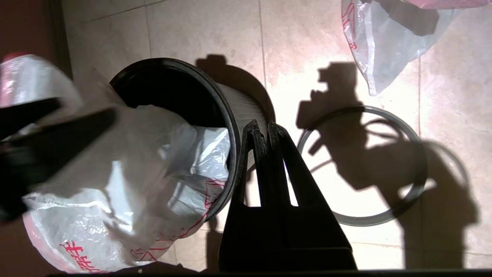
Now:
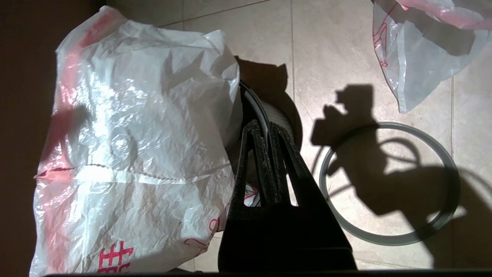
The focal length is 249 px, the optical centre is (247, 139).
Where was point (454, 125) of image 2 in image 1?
[422, 106]
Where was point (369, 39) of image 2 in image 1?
[338, 21]
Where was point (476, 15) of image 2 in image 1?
out of view
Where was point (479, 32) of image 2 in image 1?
[443, 12]
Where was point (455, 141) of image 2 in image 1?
[422, 121]
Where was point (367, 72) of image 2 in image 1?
[337, 55]
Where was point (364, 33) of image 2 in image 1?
[333, 14]
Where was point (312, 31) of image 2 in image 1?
[281, 13]
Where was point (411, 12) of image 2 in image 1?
out of view
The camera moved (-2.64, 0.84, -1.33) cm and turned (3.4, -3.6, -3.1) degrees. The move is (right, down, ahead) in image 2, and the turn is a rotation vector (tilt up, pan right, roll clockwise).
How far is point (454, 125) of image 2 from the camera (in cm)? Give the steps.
Match in image 1: (422, 106)
Lens distortion: small
Corrected for the turn = (422, 106) rotated by (-3.4, 3.6, 3.1) degrees = (447, 130)
Shift in x = 447 − 454 = -7 px, too small to triangulate
Depth by eye ≈ 46.6 cm
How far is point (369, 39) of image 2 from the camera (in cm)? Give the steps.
Match in image 1: (338, 21)
Lens distortion: small
Corrected for the turn = (338, 21) rotated by (-3.4, 3.6, 3.1) degrees = (359, 41)
Shift in x = 359 − 369 = -10 px
Pixels from centre = 359 − 247 = 112 px
Depth = (focal length × move right − pixels from centre × move ahead) / shift = (249 × (-2.64) − 112 × (-1.33)) / (-10) = (-657.36 − (-148.96)) / (-10) = -508.4 / (-10) = 50.8 cm
